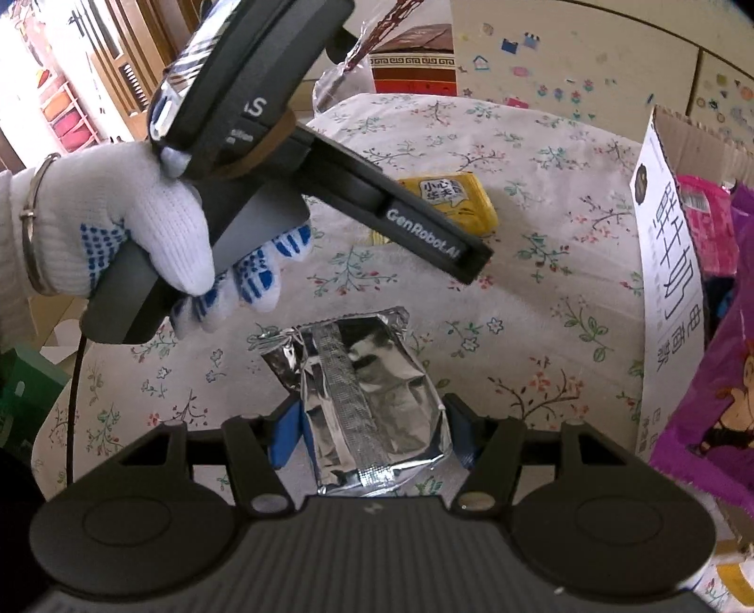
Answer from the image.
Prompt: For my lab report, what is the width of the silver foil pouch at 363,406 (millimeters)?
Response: Somewhere near 46 mm.

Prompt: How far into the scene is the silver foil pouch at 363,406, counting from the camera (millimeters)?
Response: It's roughly 120 mm from the lens.

